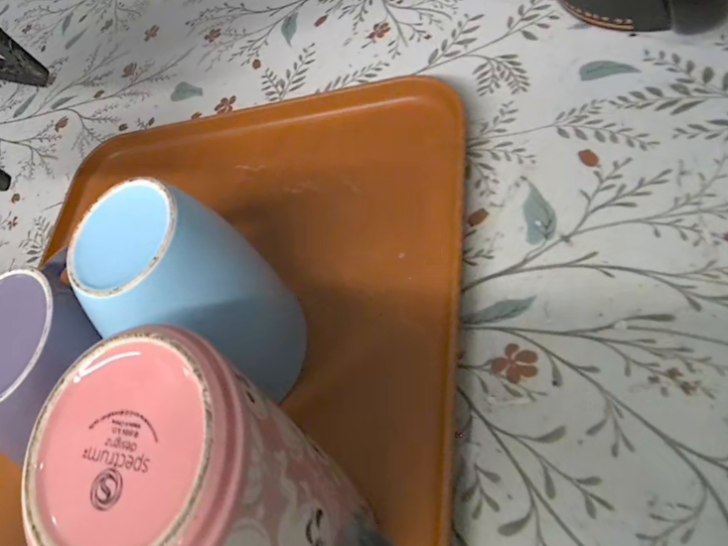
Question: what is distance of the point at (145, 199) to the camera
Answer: 27.9cm

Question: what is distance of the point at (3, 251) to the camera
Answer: 46.6cm

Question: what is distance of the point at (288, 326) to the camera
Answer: 32.5cm

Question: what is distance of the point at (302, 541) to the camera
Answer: 22.9cm

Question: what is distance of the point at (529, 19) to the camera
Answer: 40.0cm

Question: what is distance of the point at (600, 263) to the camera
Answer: 32.5cm

